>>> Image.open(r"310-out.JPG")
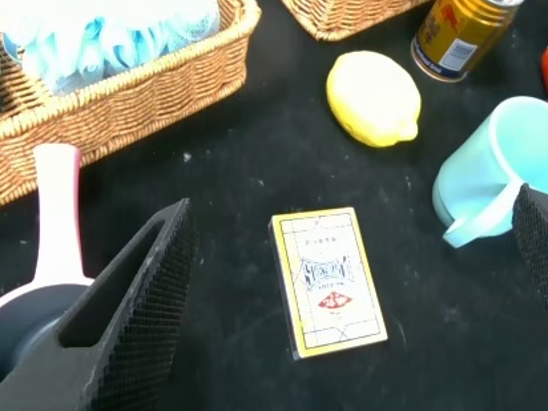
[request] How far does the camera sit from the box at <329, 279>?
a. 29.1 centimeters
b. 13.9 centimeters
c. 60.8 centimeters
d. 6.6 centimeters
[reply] a
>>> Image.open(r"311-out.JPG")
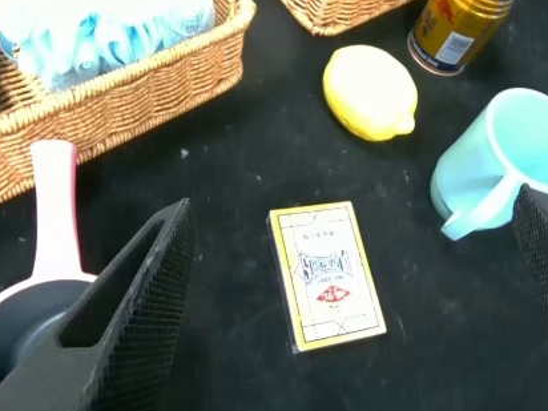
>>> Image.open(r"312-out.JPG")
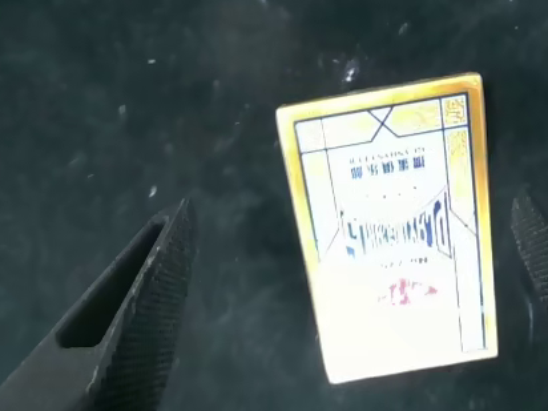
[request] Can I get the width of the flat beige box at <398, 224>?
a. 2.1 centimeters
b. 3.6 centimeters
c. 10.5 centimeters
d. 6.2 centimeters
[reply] d
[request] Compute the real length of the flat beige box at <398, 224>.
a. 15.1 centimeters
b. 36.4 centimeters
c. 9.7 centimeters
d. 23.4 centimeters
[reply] c
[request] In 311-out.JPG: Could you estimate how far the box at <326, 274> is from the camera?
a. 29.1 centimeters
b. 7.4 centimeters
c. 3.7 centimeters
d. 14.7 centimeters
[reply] a
